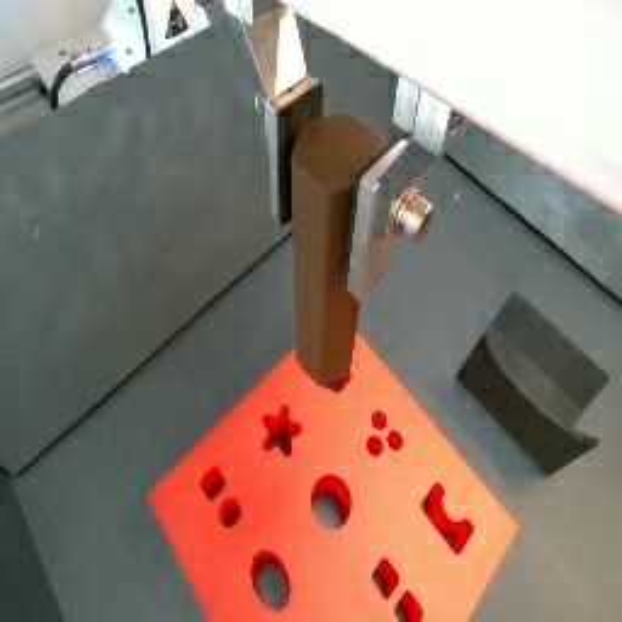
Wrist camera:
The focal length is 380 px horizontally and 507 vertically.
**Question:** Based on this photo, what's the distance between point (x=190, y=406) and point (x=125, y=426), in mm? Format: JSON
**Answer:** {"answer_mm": 69}

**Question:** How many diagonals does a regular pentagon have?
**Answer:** A regular pentagon has five diagonals.

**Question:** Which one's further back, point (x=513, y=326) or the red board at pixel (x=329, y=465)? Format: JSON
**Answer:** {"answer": "point (x=513, y=326)"}

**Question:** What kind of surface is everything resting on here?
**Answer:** Everything rests on a flat, dark grey surface with grey panels standing around it.

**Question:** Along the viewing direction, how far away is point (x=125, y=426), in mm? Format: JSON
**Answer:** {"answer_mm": 401}

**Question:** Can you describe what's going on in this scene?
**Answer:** A metal gripper is holding a long brown peg upright above a red board that has holes cut in various shapes, including a star and ovals. A dark grey block with a curved scoop in one side lies to the right of the board. Grey panels surround the work area, and some white equipment with a cable is visible at the top left.

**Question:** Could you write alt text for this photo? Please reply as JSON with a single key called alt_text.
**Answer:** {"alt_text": "A robot gripper holds a brown peg upright over a red board with shaped holes, with a dark grey curved block lying nearby."}

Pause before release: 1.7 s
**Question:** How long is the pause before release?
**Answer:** 1.7 s

